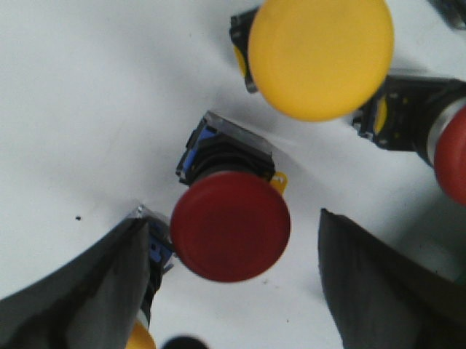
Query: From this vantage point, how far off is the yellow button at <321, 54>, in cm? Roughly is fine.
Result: 9cm.
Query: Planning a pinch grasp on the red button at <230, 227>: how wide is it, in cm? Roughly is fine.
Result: 4cm.
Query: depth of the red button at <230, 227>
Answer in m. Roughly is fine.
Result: 0.11m.
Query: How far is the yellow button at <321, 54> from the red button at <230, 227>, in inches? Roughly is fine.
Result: 2in.
